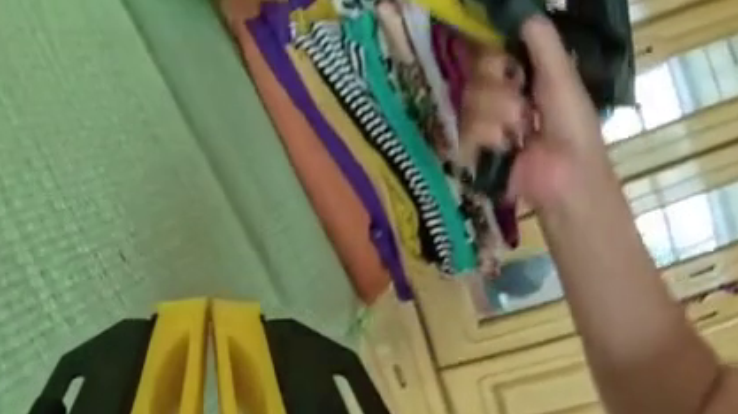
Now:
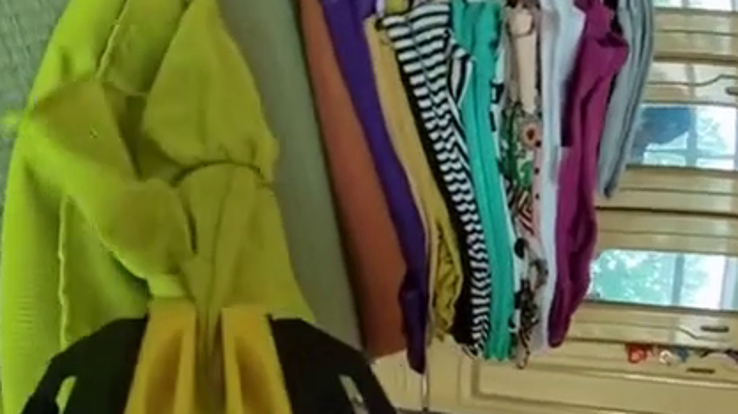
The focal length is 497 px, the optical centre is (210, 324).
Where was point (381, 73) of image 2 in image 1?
[306, 77]
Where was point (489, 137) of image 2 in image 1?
[393, 95]
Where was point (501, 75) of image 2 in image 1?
[385, 51]
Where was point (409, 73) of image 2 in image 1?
[324, 68]
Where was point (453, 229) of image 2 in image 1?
[393, 172]
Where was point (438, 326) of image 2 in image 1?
[409, 256]
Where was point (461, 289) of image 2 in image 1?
[417, 220]
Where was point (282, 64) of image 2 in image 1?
[237, 79]
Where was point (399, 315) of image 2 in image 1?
[374, 253]
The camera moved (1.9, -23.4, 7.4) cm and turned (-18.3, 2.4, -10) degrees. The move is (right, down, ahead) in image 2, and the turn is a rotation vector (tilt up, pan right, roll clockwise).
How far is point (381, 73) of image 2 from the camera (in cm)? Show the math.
Match in image 1: (306, 77)
Lens distortion: too large to triangulate
Depth by eye ≈ 36.5 cm
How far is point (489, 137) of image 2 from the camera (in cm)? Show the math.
Match in image 1: (393, 95)
Lens distortion: too large to triangulate
Depth by eye ≈ 37.4 cm
